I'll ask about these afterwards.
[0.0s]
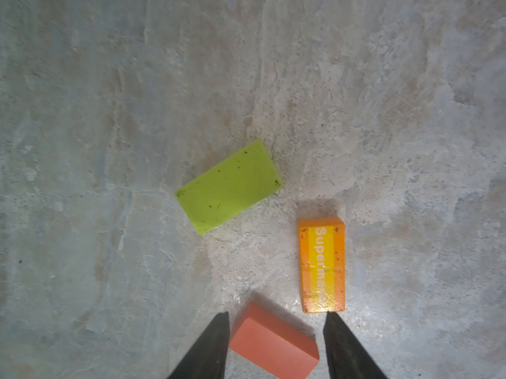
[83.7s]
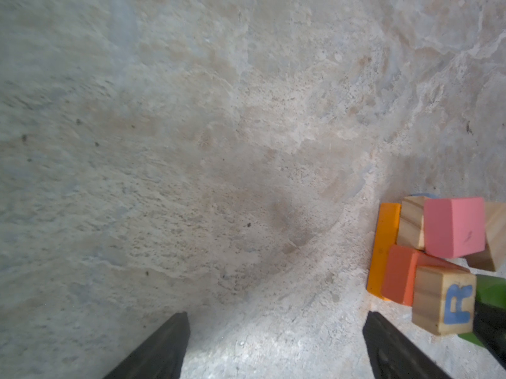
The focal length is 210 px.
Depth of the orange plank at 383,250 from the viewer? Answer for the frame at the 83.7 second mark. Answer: 139 millimetres
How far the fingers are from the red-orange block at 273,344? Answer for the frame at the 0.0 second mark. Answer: 70 millimetres
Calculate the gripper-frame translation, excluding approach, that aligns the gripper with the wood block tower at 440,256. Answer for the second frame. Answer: 89 millimetres to the right, 12 millimetres up
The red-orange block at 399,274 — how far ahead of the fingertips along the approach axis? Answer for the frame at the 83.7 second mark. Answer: 30 millimetres
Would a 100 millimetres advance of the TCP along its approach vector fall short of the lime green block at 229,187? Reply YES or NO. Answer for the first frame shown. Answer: NO
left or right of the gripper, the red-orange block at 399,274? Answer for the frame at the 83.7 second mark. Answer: right
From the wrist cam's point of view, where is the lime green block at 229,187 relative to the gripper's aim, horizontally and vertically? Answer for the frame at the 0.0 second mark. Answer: 27 millimetres to the left, 38 millimetres up
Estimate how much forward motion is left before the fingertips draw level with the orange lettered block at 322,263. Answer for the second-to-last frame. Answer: 44 millimetres
